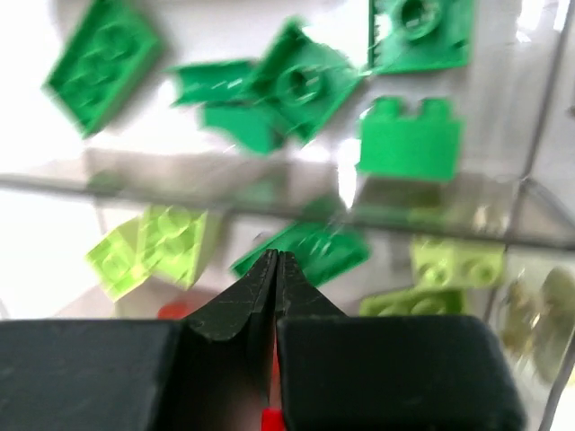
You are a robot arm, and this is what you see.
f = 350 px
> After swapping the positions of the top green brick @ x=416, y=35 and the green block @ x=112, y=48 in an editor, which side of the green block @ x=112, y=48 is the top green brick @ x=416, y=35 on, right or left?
left
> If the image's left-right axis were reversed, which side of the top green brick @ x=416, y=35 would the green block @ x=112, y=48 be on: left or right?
right
